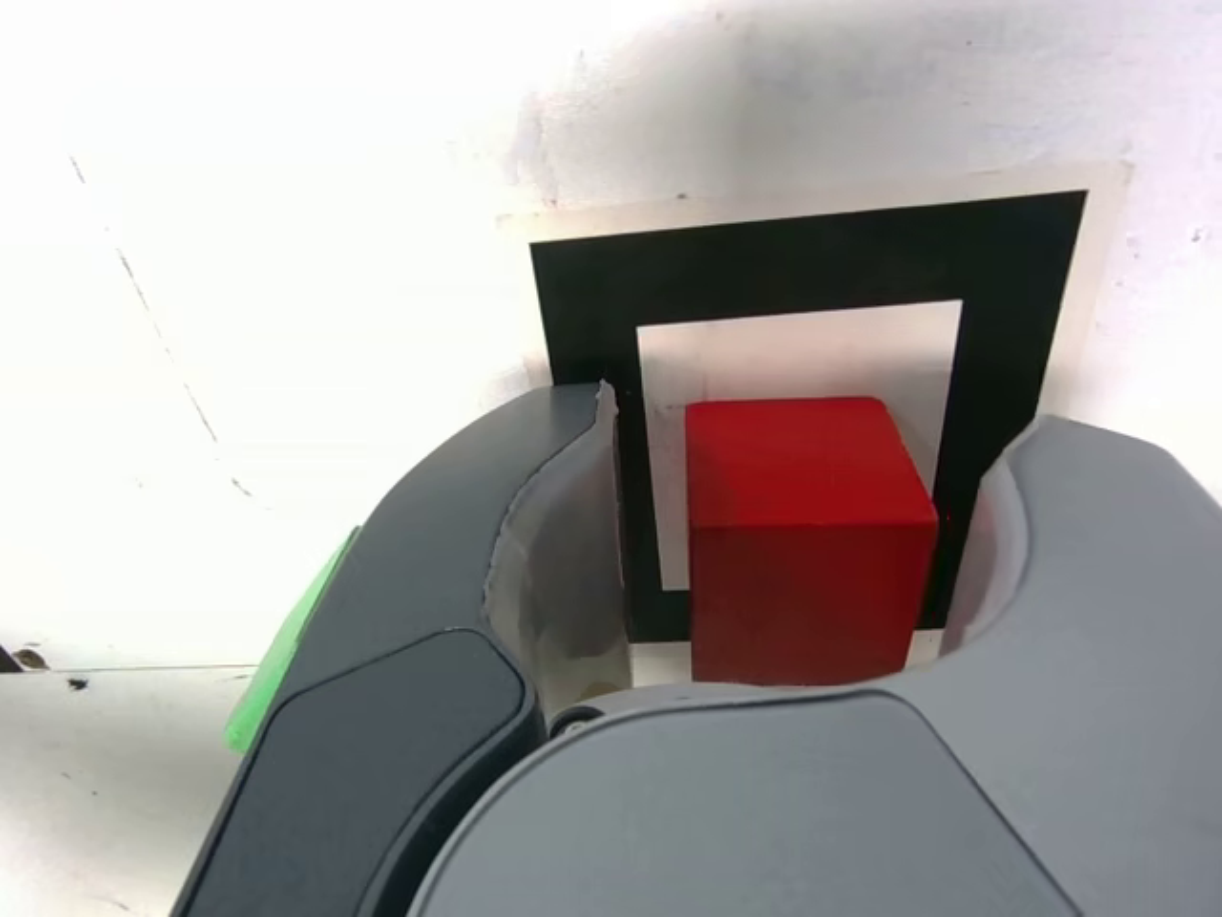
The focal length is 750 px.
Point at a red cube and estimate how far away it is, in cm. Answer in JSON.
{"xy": [812, 520], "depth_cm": 12.1}
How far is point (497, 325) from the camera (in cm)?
14.6
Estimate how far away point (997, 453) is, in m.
0.156
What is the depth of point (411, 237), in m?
0.137
